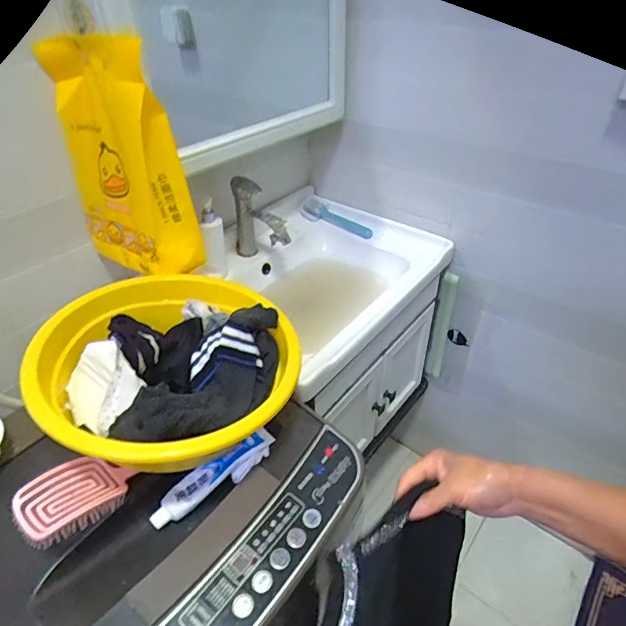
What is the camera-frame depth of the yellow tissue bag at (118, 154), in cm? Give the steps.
Opposite edges: (84, 34), (159, 274)
Physical size across the view ≈ 41.5 cm
Size in pixels = sqrt((159 - 84)^2 + (274 - 34)^2) = 251 px
Focal length ≈ 460 px
Depth = focal length * physical size / size in pixels = 460 * 41.5 / 251 = 76.1 cm
